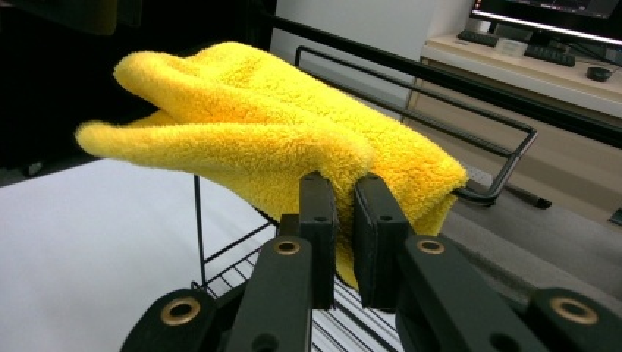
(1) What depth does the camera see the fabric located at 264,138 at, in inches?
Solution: 4.3 inches
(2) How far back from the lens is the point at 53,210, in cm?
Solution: 42.4 centimetres
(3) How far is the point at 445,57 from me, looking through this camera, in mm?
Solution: 1212 millimetres
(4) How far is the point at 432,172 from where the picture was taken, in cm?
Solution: 10.0 centimetres
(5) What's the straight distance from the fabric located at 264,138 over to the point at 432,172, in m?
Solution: 0.056 metres
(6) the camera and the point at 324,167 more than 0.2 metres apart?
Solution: no
